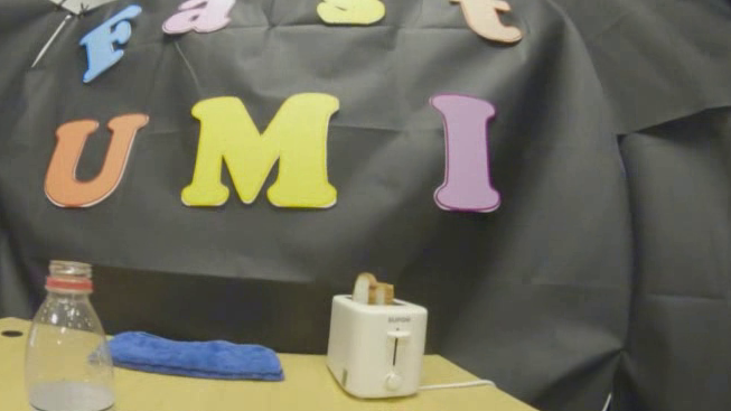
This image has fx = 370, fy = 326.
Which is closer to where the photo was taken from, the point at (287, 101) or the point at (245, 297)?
the point at (245, 297)
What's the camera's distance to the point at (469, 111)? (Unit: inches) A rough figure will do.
34 inches
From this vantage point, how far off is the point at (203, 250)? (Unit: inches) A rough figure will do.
30 inches
